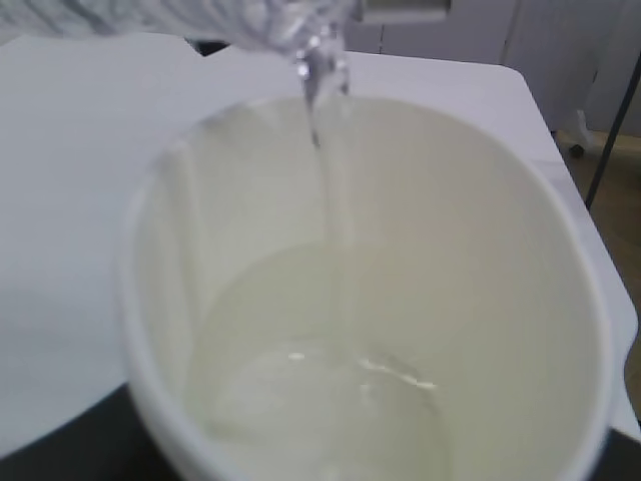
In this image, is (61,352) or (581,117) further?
(581,117)

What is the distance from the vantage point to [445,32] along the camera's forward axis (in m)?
1.497

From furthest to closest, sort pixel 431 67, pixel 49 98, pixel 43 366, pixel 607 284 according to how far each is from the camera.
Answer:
pixel 431 67, pixel 49 98, pixel 607 284, pixel 43 366

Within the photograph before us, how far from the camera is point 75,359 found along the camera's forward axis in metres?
0.233

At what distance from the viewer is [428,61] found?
1.845 ft

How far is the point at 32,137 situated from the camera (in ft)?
1.281

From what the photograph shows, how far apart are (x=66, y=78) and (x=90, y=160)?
16.5cm

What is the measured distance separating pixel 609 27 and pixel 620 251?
66.0 centimetres

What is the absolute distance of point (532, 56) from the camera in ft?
4.975

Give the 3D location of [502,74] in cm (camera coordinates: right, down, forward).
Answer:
(19.9, -16.3, 54.3)

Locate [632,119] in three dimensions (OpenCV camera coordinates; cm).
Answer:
(102.0, -34.1, 162.6)

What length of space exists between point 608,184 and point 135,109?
4.982 ft

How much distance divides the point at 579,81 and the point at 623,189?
0.362 m

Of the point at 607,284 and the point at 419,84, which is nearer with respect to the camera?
the point at 607,284

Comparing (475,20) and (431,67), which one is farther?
(475,20)

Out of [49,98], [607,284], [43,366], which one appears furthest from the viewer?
[49,98]

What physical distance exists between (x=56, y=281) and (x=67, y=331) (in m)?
0.039

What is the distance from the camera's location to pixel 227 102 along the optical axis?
457 mm

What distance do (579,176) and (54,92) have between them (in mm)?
1489

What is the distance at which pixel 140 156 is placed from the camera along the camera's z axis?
376 mm

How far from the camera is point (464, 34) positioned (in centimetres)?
149.5

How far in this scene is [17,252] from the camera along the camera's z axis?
0.289 meters

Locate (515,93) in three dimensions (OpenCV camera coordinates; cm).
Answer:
(19.7, -13.2, 50.1)
